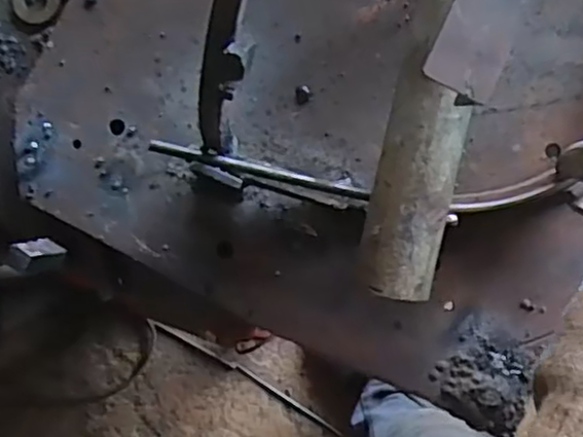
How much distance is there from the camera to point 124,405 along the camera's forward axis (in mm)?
1161

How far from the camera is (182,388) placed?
1165mm

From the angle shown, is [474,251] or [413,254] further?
[474,251]

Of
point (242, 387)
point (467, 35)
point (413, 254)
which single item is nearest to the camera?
point (467, 35)

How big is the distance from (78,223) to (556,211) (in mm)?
227

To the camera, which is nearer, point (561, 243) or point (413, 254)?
point (413, 254)

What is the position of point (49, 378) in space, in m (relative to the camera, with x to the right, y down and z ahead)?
(-0.409, 0.271, 1.174)

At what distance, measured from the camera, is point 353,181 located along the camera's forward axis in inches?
12.75

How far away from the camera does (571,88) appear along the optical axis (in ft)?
1.045

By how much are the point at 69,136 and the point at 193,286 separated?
9.6 cm

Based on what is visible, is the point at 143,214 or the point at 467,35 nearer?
the point at 467,35

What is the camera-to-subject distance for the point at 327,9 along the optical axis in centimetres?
32.6

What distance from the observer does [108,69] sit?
1.084 feet

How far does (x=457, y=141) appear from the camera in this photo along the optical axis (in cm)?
27.2

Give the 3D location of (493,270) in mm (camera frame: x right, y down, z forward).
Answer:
(95, 25, 319)

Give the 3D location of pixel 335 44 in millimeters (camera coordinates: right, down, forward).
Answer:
(21, -83, 325)

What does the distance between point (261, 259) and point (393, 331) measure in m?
0.071

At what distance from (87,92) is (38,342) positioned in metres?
0.933

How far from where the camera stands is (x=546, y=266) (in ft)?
1.035

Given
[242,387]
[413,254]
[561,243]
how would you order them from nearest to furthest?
[413,254] → [561,243] → [242,387]

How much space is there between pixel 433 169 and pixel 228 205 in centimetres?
10.5

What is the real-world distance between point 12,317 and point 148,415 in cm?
27.9

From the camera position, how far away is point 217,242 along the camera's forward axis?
12.96 inches
